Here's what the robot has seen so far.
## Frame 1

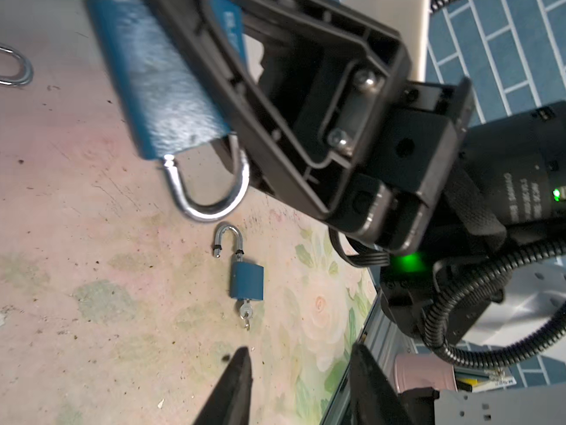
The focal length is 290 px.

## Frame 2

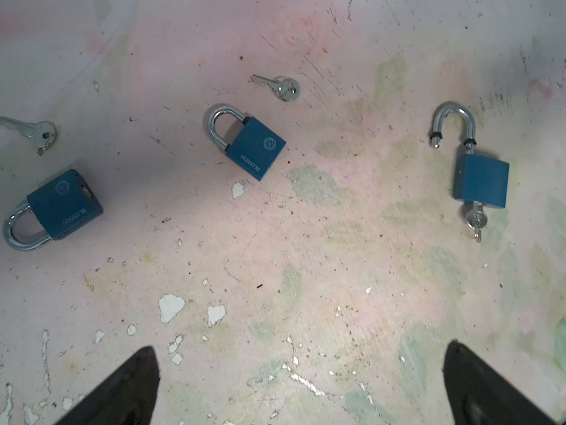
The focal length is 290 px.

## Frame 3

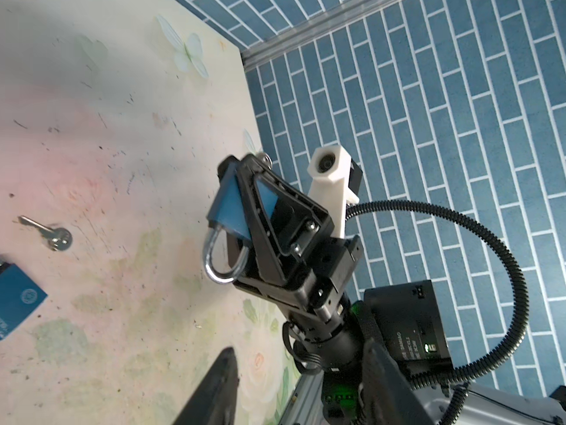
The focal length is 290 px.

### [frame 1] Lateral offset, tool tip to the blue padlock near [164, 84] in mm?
31 millimeters left or so.

